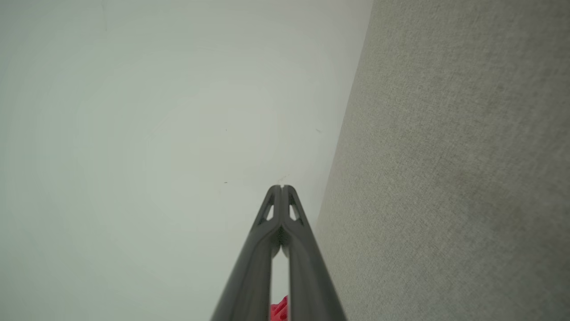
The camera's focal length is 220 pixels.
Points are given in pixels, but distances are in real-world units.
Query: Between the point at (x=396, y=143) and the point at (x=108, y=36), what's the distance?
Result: 63.0 cm
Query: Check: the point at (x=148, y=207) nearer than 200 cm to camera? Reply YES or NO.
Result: YES
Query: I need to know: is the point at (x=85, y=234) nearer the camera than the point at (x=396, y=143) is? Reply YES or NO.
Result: NO
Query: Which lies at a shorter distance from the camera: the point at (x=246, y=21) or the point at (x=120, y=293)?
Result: the point at (x=246, y=21)
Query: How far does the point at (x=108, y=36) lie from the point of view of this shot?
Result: 46.6 cm
